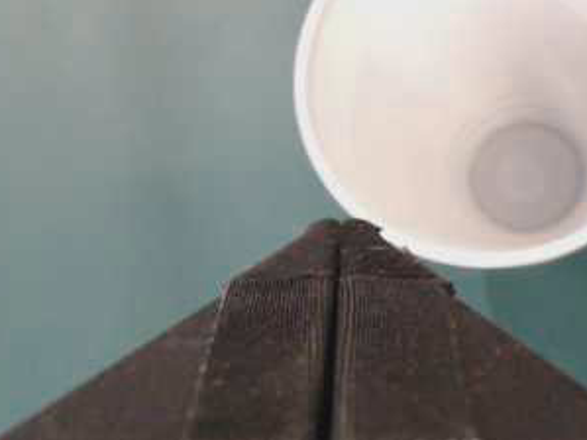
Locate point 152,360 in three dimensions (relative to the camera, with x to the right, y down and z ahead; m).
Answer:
(-0.012, 0.012, 0.114)

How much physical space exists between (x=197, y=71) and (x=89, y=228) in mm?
49

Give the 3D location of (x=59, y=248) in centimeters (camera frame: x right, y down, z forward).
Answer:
(-5.9, 0.7, 32.8)

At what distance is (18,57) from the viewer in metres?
0.343

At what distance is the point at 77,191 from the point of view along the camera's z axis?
332mm

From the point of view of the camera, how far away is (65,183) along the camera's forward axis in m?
0.333

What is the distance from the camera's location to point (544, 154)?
298mm

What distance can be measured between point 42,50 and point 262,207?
0.240ft

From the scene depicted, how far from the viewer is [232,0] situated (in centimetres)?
33.9

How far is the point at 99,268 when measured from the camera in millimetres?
326

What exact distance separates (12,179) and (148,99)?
0.040 metres

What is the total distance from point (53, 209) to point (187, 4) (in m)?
0.064

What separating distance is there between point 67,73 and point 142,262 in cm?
5.5

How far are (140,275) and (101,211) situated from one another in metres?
0.020

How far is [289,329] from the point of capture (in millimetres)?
118

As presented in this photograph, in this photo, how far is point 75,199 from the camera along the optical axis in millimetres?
331

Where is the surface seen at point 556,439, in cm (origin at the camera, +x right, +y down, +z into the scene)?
(2.1, 1.7, 10.0)

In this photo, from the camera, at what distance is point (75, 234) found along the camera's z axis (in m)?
0.329
